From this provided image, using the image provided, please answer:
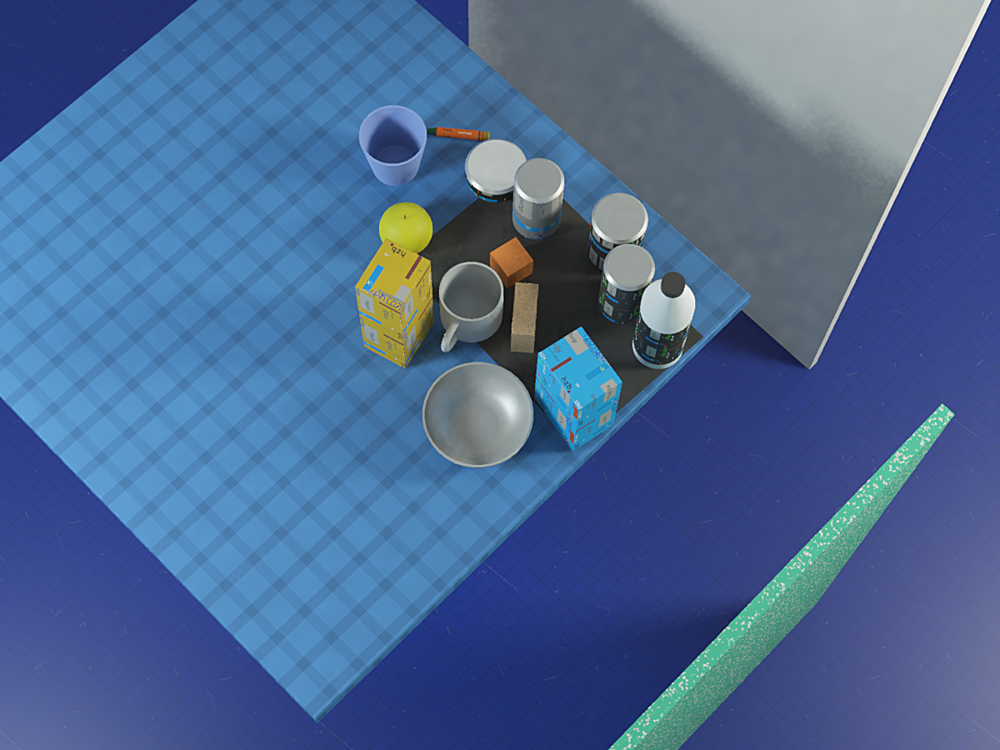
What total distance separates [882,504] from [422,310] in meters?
0.704

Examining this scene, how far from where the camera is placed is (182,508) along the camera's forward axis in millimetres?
2411

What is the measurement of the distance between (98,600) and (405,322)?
119.3 centimetres

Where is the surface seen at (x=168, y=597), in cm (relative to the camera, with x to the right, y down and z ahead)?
(-58.2, 39.2, 328.4)

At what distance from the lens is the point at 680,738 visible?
2980 millimetres

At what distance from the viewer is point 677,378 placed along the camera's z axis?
3439mm

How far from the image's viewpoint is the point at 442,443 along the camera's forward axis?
95.58 inches

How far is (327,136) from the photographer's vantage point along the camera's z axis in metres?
2.602

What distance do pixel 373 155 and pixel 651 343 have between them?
1.582ft

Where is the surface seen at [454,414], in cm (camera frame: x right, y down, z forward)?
(-6.0, 5.2, 245.6)

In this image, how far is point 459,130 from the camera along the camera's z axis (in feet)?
8.506

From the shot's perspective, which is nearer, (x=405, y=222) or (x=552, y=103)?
(x=405, y=222)

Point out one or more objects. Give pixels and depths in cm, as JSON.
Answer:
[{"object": "box", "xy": [524, 317], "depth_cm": 243.9}, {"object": "marker", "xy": [458, 133], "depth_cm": 259.1}]

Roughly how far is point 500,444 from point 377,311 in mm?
252

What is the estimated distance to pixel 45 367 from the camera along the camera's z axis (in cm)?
247.7

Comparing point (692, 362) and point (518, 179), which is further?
point (692, 362)

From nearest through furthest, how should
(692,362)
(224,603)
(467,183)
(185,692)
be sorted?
(224,603), (467,183), (185,692), (692,362)

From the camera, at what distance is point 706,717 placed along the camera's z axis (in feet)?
10.330
